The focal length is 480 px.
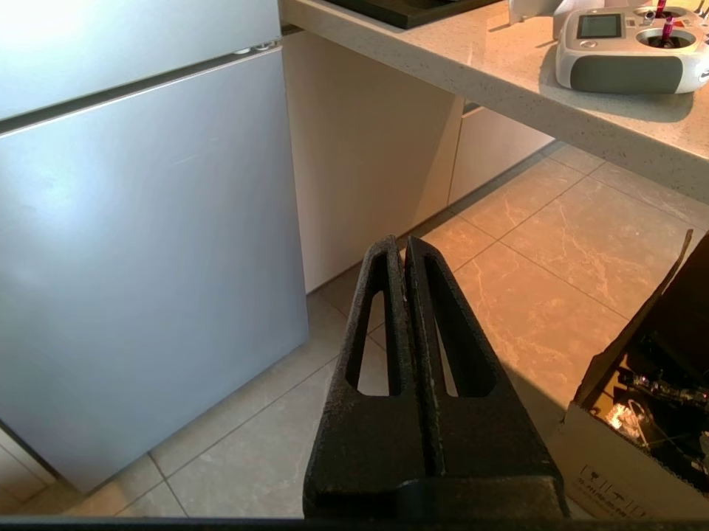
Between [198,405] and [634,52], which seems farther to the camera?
[198,405]

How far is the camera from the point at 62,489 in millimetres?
1036

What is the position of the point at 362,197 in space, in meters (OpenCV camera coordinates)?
(0.021, -0.175, 1.223)

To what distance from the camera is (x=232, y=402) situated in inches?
46.28

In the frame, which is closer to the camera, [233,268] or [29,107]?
[29,107]

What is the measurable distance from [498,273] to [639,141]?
3.409 feet

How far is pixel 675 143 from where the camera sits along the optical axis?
0.446 metres

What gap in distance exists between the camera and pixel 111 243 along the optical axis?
0.738 metres

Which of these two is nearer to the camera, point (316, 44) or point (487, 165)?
point (316, 44)

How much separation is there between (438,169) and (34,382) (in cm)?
109.0

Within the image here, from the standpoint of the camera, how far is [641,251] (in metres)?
1.539

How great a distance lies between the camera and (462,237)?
158.7 cm

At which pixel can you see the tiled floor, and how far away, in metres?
(553, 244), 1.566 metres

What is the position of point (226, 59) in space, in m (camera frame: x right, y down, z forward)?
(-0.192, -0.309, 0.718)

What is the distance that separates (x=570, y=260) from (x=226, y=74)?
1.212m

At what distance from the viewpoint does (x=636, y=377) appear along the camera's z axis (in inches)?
44.98

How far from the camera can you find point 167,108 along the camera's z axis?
0.686 m

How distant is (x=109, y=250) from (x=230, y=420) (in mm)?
565
